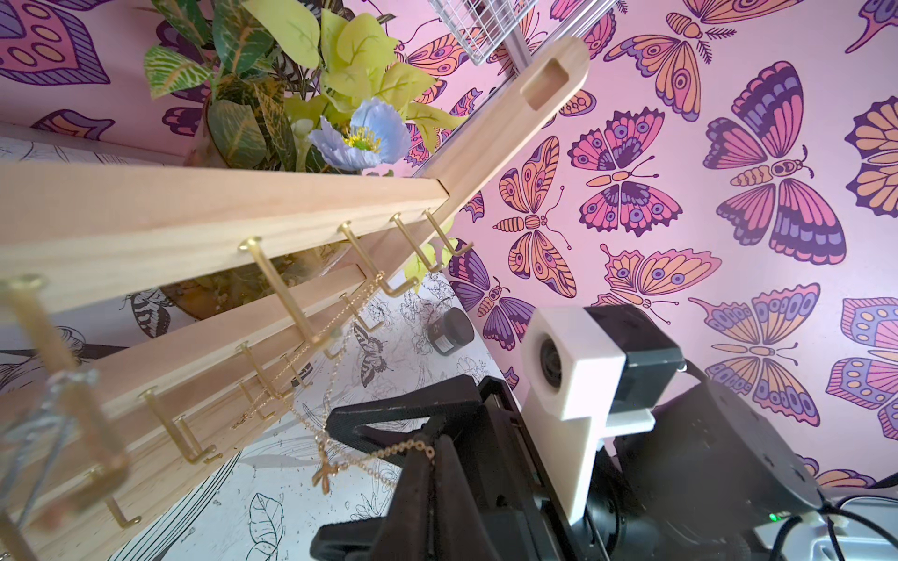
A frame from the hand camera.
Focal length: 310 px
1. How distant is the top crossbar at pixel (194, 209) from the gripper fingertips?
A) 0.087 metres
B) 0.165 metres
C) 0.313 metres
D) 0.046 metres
A
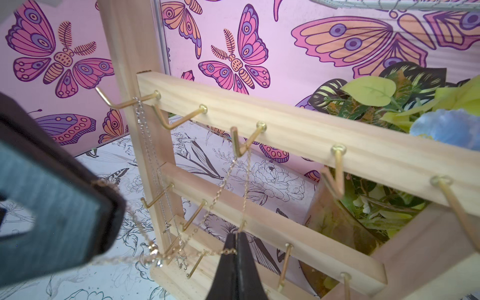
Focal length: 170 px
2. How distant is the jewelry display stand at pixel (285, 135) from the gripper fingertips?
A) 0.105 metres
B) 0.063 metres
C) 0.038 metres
B
